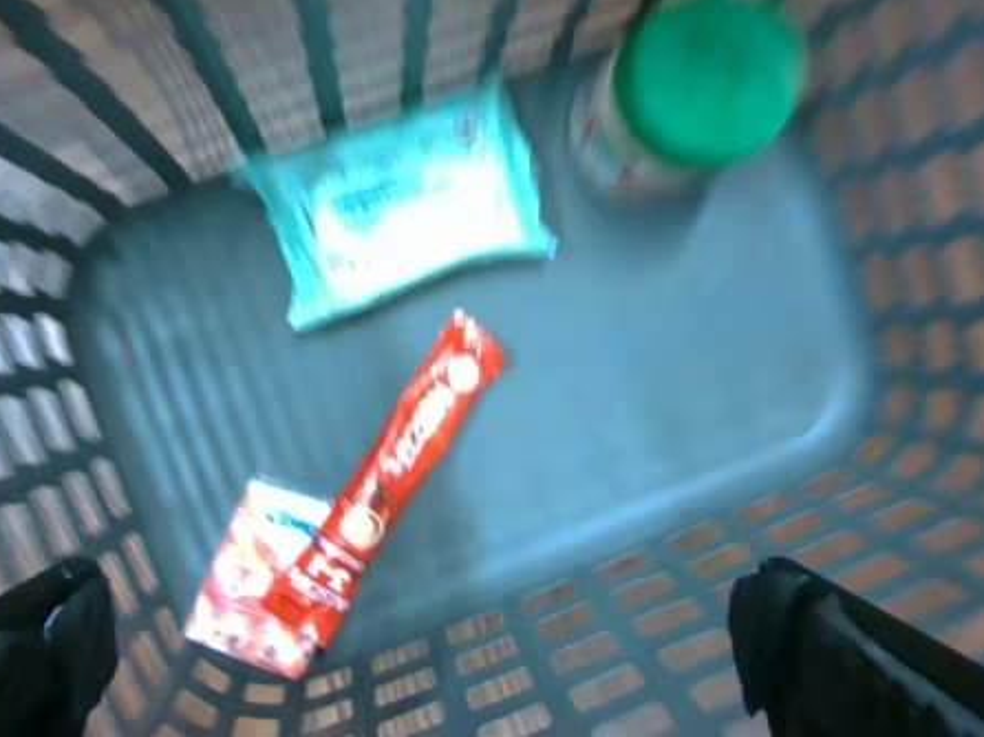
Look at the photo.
1. how far do I still have to push forward to be even with the round green lid
Roughly is fine.
about 21 cm
2. Does the red stick sachet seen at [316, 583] lie on the left-hand or right-hand side of the gripper?
left
3. How far does the camera sit from the red stick sachet? Roughly is fine.
about 31 cm
4. does the pale teal packet fall within 10 cm of gripper tips
True or false?
false
5. Relative to the claw's center line in the wrist camera, how far up or down is the round green lid? Roughly is fine.
up by 5 cm
6. does the gripper need to shift left to line up with the round green lid
True or false?
false
